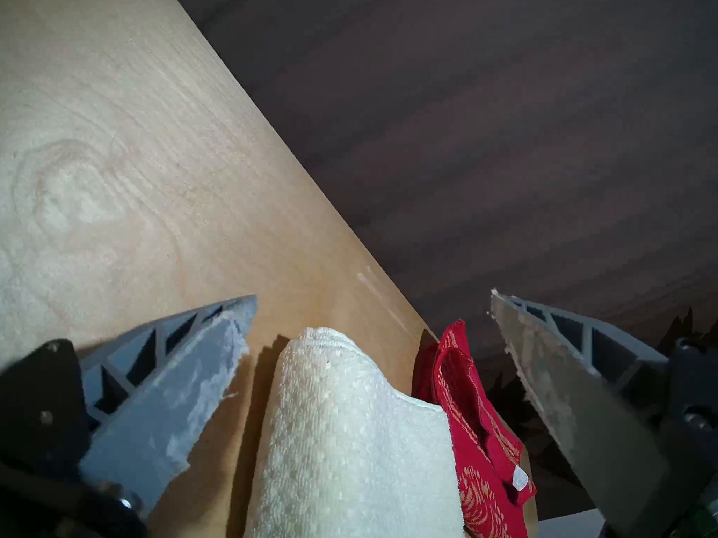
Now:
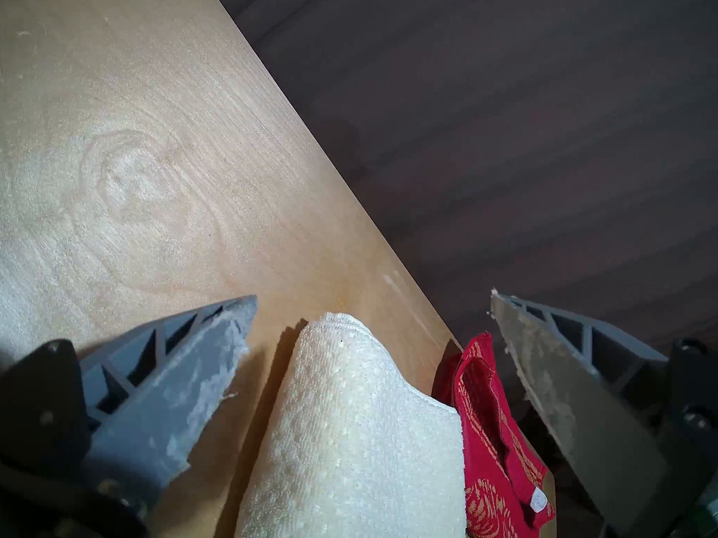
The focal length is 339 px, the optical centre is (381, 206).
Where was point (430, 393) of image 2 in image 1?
[411, 390]
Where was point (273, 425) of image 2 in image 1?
[263, 458]
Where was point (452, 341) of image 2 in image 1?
[427, 332]
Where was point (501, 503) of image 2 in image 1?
[486, 487]
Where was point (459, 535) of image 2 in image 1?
[458, 535]
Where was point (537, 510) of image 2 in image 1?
[520, 489]
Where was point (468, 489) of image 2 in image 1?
[459, 485]
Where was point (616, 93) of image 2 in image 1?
[572, 74]
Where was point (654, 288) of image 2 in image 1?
[609, 261]
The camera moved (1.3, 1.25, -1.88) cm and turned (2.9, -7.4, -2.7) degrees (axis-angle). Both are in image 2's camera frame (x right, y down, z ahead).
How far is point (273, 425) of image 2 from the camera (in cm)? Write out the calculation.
Match in image 1: (263, 458)
Lens distortion: too large to triangulate
Estimated depth ≈ 16.4 cm
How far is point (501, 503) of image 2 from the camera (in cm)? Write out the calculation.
Match in image 1: (486, 487)
Lens distortion: too large to triangulate
Estimated depth ≈ 34.3 cm
